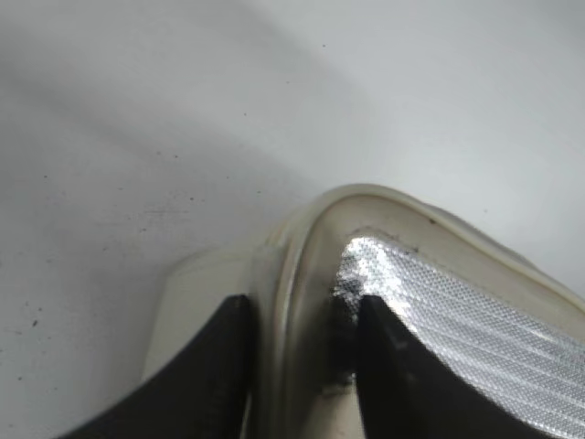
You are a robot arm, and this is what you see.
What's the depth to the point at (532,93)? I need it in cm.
36.2 centimeters.
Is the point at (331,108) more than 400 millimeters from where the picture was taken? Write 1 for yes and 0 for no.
0
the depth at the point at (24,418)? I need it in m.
0.207 meters.
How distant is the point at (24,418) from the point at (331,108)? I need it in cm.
23.4 centimeters.
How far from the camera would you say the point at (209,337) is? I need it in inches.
3.7 inches.
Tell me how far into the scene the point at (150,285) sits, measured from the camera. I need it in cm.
23.6 centimeters.
